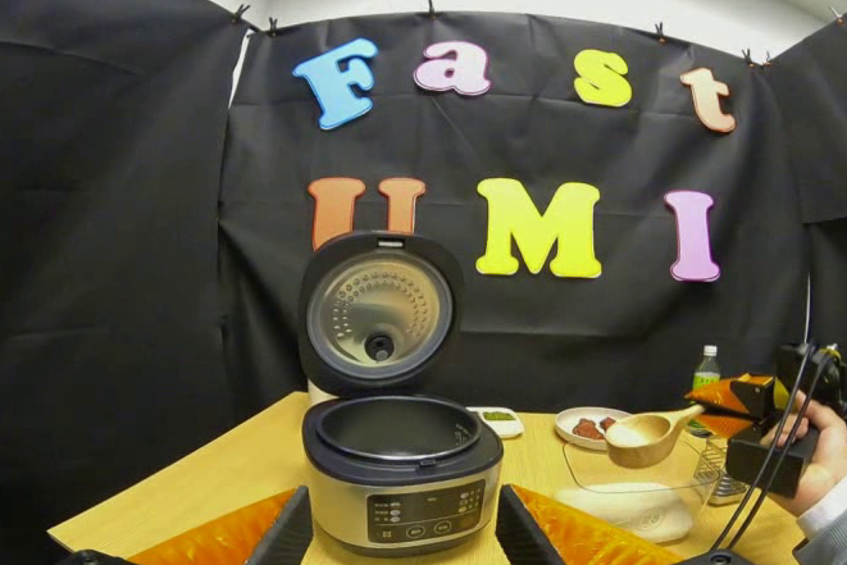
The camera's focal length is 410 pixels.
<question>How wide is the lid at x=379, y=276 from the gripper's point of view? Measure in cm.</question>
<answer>20.1 cm</answer>
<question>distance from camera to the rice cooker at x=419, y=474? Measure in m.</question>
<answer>0.360 m</answer>
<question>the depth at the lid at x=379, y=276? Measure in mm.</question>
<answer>492 mm</answer>
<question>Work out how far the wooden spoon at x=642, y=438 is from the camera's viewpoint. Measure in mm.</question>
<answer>406 mm</answer>
